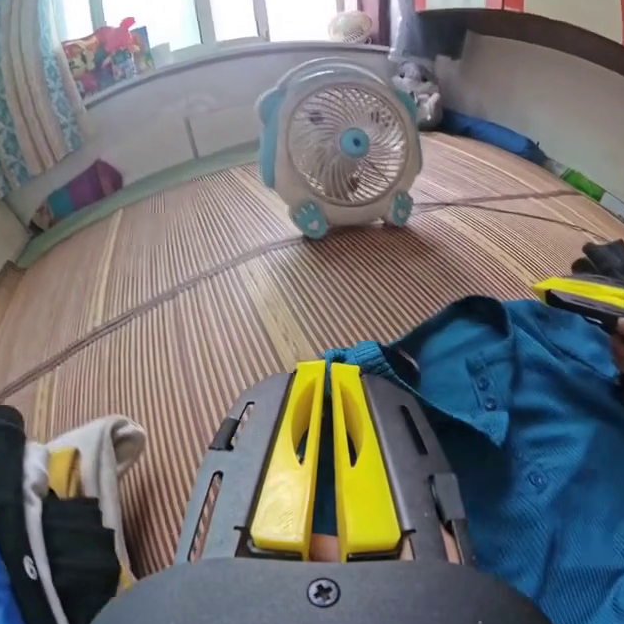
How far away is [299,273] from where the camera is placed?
0.47 meters

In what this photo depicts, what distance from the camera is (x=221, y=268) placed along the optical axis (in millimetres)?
514

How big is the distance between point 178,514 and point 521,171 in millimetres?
1436

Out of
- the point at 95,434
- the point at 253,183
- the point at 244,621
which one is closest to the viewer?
the point at 244,621

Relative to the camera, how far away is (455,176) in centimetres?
79.6

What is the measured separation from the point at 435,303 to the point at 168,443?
1.374 ft

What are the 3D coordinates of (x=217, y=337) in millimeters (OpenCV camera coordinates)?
(-136, 33, 394)

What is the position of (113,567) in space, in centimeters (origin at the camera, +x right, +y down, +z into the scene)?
(-13.7, 15.4, 10.3)

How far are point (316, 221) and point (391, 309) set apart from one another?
229 millimetres

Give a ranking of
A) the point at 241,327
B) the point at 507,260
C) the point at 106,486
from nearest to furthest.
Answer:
1. the point at 106,486
2. the point at 241,327
3. the point at 507,260

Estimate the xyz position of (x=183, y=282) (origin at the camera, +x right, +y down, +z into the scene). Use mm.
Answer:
(-241, -63, 508)

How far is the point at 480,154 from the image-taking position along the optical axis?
100.6cm

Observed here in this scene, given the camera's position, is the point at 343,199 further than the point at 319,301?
Yes

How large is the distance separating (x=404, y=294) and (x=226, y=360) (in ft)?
0.92

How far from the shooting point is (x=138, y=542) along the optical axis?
8.04 inches

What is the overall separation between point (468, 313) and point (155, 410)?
17.48 inches

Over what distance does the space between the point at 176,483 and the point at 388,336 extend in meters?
0.32

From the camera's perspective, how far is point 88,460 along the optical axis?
194 mm

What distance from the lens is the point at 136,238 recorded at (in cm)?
70.2

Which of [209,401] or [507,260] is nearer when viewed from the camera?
[209,401]

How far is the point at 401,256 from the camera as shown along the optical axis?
0.50m

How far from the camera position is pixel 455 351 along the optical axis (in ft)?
1.03

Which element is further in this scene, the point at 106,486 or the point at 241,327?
the point at 241,327
